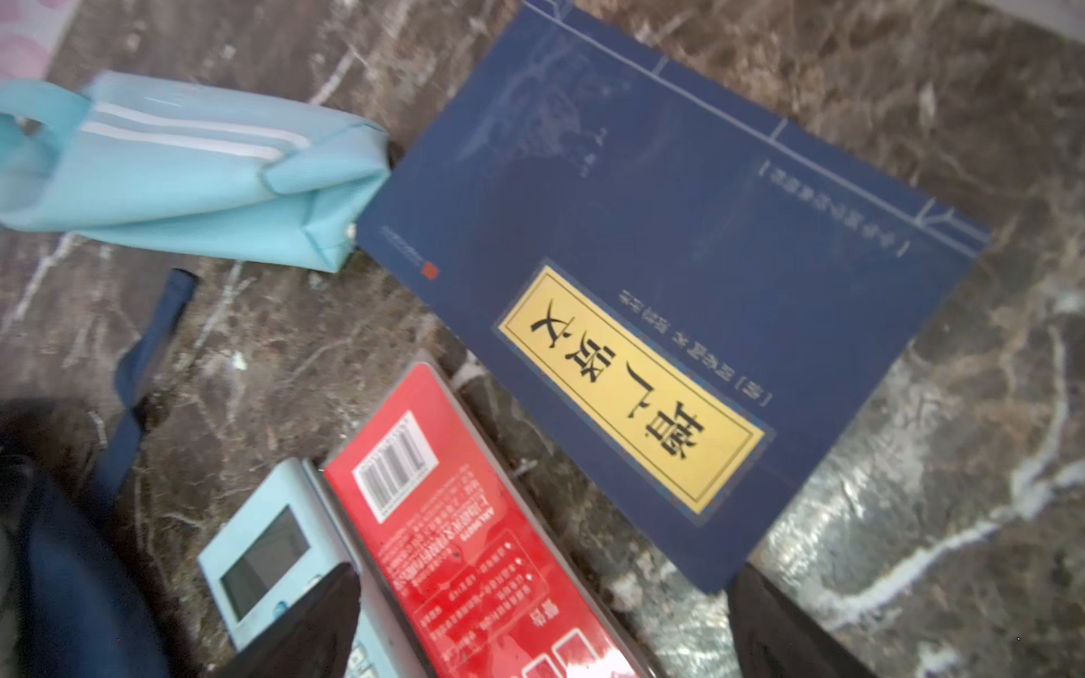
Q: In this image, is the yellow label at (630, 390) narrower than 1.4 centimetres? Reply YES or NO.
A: NO.
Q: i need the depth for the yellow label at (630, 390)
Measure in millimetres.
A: Close to 131 millimetres.
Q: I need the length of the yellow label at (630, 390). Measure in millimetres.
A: Looks like 92 millimetres.
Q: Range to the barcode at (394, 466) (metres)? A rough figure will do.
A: 0.17 metres.
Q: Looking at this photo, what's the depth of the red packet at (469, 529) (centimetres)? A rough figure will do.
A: The camera is 15 centimetres from the red packet at (469, 529).
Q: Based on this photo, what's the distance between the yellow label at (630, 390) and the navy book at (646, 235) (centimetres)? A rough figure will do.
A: It's about 5 centimetres.
